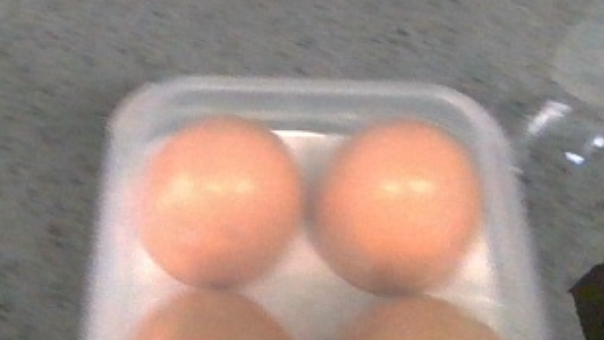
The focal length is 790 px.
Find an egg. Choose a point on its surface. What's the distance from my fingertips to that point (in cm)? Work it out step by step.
Where the fingertips would meet: at (255, 276), depth ~ 10.2 cm
Egg: at (220, 186), depth ~ 18.3 cm
Forward = object depth - fingertip depth = 18.3 - 10.2 = 8.1 cm
Right of the fingertips ~ -0.1 cm
Down from the fingertips ~ -0.4 cm
Total distance = sqrt(forward**2 + right**2 + down**2) = sqrt(8.1**2 + (-0.1)**2 + (-0.4)**2) = 8.1 cm
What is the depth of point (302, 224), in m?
0.191
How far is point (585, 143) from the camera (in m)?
0.260
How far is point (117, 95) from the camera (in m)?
0.268
